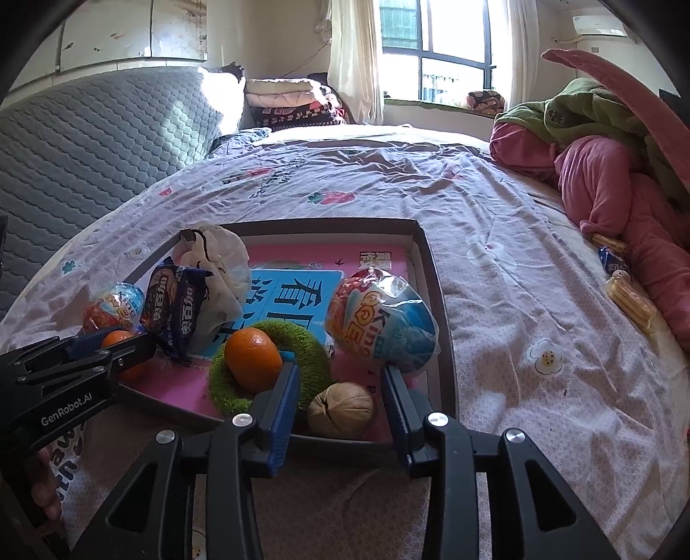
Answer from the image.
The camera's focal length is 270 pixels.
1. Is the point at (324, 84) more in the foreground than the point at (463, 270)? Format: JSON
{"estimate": false}
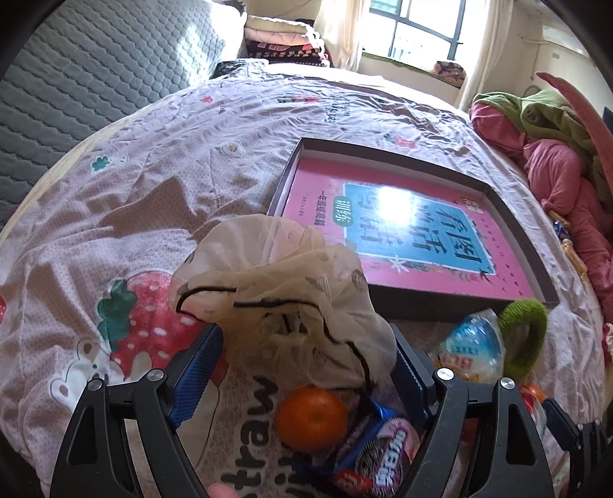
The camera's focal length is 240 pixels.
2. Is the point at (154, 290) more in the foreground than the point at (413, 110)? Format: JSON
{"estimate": true}
